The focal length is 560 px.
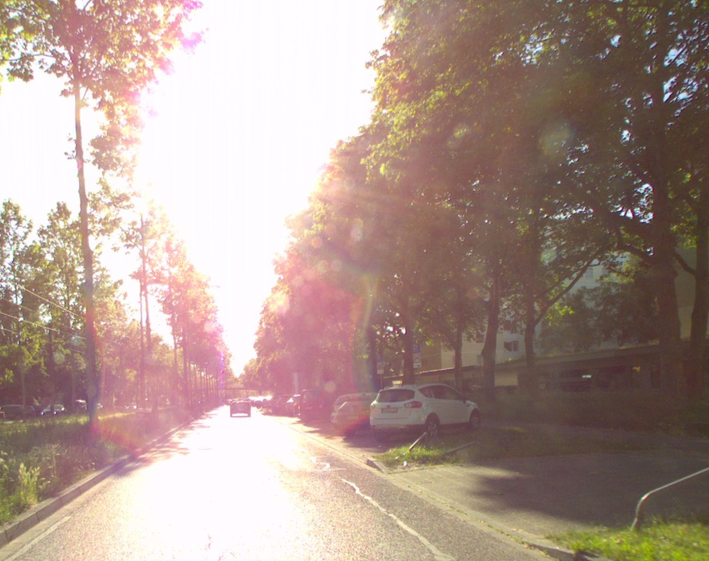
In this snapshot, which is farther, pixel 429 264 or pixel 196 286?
pixel 196 286

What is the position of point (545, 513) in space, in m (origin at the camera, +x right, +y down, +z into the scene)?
(2.26, 2.79, 7.11)

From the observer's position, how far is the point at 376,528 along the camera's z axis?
6.33 metres

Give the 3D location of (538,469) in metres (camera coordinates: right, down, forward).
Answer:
(3.02, 3.21, 10.08)

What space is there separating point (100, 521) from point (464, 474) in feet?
21.1

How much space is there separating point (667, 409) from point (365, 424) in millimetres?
8237

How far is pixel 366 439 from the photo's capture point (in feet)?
58.8

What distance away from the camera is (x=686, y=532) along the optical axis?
219 inches

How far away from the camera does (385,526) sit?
6367mm

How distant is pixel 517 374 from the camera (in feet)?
211

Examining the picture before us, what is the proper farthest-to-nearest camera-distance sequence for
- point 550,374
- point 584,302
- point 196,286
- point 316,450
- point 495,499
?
point 584,302, point 550,374, point 196,286, point 316,450, point 495,499

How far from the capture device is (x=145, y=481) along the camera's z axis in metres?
9.11

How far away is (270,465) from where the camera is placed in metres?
11.6

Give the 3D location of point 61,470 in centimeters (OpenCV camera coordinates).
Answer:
(-526, 327, 877)

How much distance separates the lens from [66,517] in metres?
6.25

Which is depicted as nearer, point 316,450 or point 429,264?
point 316,450

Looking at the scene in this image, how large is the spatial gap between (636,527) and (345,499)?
11.8 ft

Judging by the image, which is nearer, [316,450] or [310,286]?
[316,450]

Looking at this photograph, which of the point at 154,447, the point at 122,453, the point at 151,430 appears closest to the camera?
the point at 122,453

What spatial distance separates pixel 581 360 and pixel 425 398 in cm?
3665

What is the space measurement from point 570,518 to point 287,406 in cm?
3478

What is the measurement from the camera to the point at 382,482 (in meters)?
9.78

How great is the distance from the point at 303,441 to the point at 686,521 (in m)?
13.8
